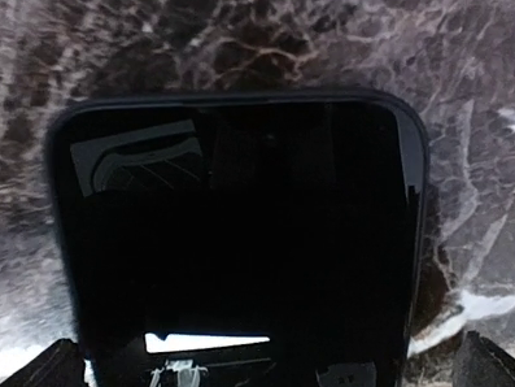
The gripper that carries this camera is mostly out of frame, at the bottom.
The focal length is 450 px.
Euclidean distance, fingertips → the phone located at <240, 229>? 3.6 centimeters
